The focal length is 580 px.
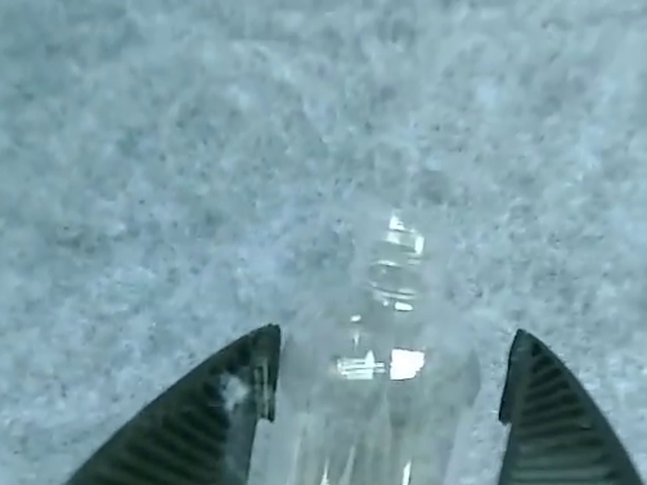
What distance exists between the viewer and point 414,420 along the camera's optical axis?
0.143 metres

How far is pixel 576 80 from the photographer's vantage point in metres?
0.124

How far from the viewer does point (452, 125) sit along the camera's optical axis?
126 mm

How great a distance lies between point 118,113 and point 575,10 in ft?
0.323

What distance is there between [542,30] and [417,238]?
5.2cm

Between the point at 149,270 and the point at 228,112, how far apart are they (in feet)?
0.135

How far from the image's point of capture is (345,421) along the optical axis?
143mm

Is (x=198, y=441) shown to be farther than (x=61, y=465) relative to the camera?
No

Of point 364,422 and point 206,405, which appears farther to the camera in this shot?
point 364,422

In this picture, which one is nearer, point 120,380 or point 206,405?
point 206,405

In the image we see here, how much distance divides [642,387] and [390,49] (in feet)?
0.344

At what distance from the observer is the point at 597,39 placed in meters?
0.121

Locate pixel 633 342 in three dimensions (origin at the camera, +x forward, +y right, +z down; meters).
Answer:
(0.142, 0.076, 0.025)

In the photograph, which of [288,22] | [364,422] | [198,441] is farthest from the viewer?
[364,422]

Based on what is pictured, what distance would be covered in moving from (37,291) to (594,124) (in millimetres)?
132

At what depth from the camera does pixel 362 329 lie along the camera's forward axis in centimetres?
13.6

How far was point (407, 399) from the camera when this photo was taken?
141 millimetres

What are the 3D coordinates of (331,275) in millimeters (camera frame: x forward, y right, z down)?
(136, 2, 8)

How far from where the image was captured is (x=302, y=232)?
0.436 ft

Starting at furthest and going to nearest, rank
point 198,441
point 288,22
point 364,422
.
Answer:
point 364,422 > point 288,22 > point 198,441

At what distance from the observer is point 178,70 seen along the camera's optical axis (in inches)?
4.81

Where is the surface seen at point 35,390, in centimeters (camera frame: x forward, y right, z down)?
(14.5, -7.1, 3.6)

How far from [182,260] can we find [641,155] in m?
0.106
